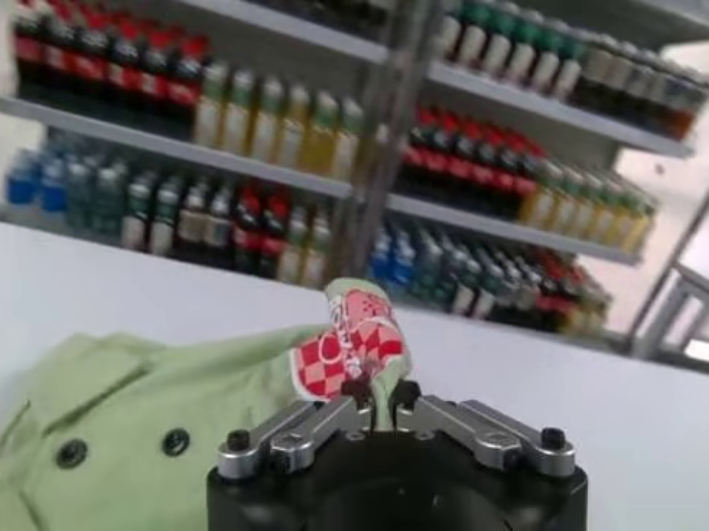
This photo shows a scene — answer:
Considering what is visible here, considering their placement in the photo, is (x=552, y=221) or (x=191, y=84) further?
(x=552, y=221)

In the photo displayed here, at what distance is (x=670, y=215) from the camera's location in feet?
5.38

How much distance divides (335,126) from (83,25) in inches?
25.11

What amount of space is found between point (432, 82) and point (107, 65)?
2.985ft

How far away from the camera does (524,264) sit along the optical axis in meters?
1.59

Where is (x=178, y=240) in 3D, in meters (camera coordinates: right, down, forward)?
(-0.490, -0.070, 1.321)

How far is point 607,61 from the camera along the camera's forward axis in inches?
51.56

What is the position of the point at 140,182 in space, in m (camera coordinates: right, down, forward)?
(-0.583, -0.226, 1.294)

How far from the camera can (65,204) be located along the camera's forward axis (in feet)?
4.03

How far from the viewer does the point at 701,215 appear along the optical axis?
138.5cm

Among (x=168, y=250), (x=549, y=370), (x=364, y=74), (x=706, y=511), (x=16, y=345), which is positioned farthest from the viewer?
(x=364, y=74)

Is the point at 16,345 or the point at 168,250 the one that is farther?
the point at 168,250

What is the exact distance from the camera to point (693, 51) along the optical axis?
164.1cm

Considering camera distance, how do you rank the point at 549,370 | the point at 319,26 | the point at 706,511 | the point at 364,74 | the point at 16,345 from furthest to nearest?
the point at 364,74, the point at 319,26, the point at 549,370, the point at 706,511, the point at 16,345

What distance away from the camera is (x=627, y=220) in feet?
4.81

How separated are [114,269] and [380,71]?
38.37 inches

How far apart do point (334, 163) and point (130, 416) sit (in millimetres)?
1078

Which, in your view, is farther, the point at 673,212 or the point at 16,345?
the point at 673,212

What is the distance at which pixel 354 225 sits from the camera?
4.224 ft

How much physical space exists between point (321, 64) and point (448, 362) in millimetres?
1238

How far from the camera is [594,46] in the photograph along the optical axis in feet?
4.27

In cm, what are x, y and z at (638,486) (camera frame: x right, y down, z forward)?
(23.5, 18.3, 38.9)

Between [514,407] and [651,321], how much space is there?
3.966ft
